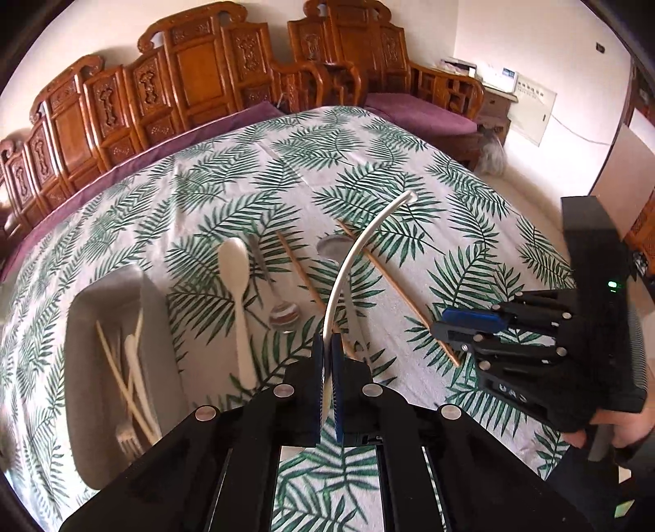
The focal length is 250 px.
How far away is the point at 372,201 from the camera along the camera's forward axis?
0.321 meters

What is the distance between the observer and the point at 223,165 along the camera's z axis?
1.302 feet

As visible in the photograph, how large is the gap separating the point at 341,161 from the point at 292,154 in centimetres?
9.2

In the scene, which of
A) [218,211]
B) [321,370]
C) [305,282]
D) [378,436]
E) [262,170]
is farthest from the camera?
[262,170]

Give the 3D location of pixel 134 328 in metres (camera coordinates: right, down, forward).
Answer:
(-0.207, 0.054, 0.209)

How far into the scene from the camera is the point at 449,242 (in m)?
0.277

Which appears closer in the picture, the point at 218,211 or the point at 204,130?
the point at 218,211

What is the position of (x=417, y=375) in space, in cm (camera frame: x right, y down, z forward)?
(7.5, 8.0, 19.0)

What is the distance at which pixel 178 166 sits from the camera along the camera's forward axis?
415 mm

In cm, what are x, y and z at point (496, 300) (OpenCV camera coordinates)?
(18.4, 2.4, 22.8)

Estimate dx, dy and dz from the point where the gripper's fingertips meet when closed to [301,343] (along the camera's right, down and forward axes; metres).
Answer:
(-0.021, 0.020, 0.080)

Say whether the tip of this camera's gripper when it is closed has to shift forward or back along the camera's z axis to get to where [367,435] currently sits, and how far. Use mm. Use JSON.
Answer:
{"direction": "back", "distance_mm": 65}

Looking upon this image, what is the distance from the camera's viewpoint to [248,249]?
0.898 feet

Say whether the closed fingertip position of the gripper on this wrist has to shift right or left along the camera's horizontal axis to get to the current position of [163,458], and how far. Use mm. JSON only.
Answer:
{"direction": "left", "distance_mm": 44}

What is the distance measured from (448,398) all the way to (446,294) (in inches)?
4.14

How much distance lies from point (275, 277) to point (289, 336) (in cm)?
6.6

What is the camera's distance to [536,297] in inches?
5.94

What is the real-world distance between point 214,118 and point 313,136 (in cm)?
80.1

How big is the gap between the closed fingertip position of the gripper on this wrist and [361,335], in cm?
8.9

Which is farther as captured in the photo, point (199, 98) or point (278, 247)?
point (199, 98)

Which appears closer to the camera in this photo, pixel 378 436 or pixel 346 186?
pixel 378 436

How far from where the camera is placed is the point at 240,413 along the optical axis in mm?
71

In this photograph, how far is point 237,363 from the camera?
0.198 meters

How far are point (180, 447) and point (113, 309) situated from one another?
266mm

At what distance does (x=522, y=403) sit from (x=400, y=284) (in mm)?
166

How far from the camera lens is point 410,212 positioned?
30.8cm

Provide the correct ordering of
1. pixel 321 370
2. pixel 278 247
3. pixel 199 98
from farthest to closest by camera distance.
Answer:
1. pixel 199 98
2. pixel 278 247
3. pixel 321 370
